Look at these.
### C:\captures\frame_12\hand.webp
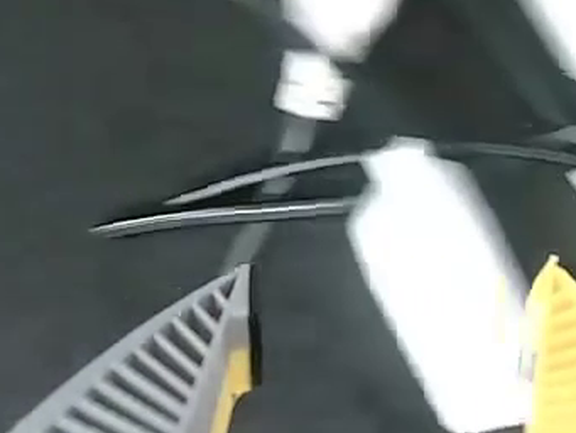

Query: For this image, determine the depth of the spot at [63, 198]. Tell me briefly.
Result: The camera depth at the spot at [63, 198] is 192 millimetres.
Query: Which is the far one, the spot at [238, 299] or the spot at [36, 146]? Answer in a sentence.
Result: Of the two, the spot at [238, 299] and the spot at [36, 146], the farther is the spot at [36, 146].
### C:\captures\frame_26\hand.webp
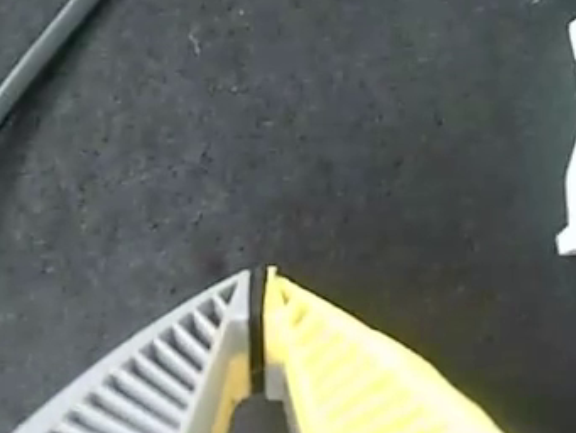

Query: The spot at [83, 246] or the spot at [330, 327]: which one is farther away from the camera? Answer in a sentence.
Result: Between the spot at [83, 246] and the spot at [330, 327], the greater distance from the camera belongs to the spot at [83, 246].
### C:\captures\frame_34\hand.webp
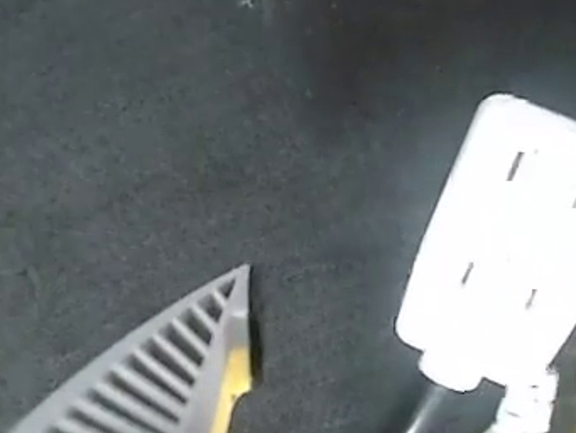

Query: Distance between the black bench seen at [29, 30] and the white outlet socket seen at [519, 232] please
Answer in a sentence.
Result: As the crow flies, the black bench seen at [29, 30] to the white outlet socket seen at [519, 232] is 99 millimetres.
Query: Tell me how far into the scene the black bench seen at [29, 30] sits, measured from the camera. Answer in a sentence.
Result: From where the picture was taken, the black bench seen at [29, 30] is about 145 millimetres away.
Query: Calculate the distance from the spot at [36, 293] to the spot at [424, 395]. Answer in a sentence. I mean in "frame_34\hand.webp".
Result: In the real scene, the spot at [36, 293] and the spot at [424, 395] are separated by 87 millimetres, point to point.
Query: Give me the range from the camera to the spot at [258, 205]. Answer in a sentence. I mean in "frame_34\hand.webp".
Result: From the lens, the spot at [258, 205] is about 156 millimetres away.
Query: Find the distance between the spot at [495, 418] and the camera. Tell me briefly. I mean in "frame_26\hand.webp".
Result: The spot at [495, 418] sits 130 millimetres from the camera.
